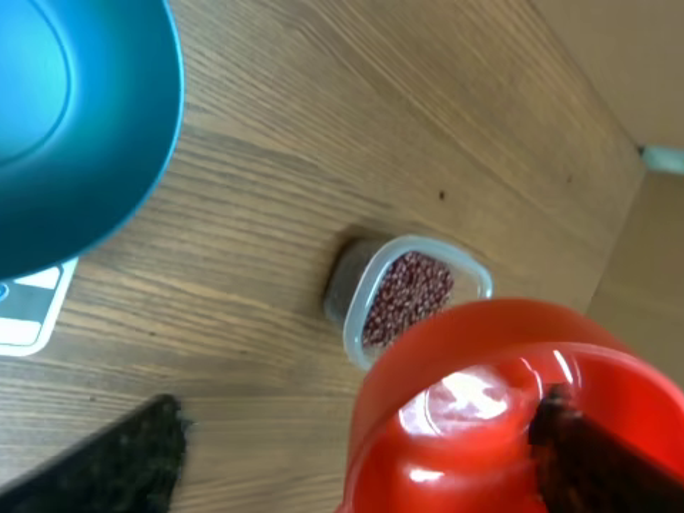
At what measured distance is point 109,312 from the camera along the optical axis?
0.317 metres

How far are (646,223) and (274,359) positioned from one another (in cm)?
65.5

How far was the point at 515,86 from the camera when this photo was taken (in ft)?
1.624

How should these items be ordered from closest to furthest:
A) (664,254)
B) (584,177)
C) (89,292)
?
(89,292) → (584,177) → (664,254)

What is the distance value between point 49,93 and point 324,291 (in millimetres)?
251

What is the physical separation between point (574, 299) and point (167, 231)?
0.637 meters

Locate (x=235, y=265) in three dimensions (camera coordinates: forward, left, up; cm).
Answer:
(36.1, 8.1, -0.7)

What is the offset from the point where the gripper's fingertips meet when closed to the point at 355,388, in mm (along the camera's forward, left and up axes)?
(383, -11, -102)

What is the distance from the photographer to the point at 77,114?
0.240 metres

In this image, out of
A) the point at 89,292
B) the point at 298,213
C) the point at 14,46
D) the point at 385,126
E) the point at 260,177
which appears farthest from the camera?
the point at 385,126

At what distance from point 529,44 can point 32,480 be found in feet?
1.829

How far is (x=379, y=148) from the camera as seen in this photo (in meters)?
0.411

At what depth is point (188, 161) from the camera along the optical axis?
12.58 inches

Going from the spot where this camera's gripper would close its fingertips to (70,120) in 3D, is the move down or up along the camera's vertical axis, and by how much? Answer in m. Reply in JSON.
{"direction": "up", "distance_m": 0.103}

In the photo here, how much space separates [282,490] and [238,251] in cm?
25.7

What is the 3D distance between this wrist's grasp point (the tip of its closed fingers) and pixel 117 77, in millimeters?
215

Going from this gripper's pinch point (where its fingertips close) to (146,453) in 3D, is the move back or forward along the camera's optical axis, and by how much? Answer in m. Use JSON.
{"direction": "back", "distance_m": 0.017}

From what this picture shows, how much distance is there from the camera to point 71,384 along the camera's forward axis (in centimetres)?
31.7

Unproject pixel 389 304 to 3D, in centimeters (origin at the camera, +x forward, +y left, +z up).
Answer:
(40.3, -4.2, -4.2)

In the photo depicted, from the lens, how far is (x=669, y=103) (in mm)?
547

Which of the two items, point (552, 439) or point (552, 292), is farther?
point (552, 292)

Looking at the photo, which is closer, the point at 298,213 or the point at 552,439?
the point at 552,439

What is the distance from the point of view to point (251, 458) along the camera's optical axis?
1.393ft

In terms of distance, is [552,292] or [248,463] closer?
[248,463]

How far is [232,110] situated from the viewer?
0.327 meters

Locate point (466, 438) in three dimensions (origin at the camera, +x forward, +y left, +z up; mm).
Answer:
(101, -28, -40)

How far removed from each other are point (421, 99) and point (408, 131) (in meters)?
0.032
